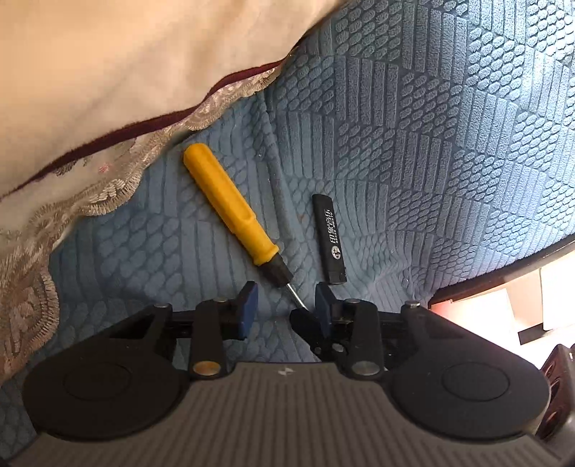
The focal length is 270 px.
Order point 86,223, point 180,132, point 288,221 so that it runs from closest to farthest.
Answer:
point 86,223 → point 180,132 → point 288,221

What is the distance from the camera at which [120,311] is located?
0.378ft

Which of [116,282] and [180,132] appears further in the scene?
[180,132]

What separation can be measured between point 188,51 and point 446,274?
362mm

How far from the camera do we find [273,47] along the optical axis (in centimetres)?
14.5

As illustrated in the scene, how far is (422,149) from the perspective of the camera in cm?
22.7

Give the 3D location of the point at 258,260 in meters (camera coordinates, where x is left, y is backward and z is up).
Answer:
(0.018, -0.174, -0.023)

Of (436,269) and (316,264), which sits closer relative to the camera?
(316,264)

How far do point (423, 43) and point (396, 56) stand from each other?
28 millimetres

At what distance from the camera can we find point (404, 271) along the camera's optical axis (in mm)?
305

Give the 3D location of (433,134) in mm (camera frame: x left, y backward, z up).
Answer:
(-138, -214, 86)

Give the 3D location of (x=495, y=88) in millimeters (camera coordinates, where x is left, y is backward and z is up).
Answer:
(-183, -157, 120)

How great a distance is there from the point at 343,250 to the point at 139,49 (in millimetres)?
228

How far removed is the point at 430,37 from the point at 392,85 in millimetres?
59

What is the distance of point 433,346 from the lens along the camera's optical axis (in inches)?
2.47

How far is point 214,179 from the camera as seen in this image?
0.165 m

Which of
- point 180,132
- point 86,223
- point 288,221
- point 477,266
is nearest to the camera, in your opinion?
point 86,223

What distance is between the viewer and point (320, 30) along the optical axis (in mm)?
179

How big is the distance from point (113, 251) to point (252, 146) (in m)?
0.136

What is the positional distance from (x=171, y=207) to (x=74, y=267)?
0.071m

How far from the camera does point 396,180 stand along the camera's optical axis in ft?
0.833

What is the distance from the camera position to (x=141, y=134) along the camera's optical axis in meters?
0.089
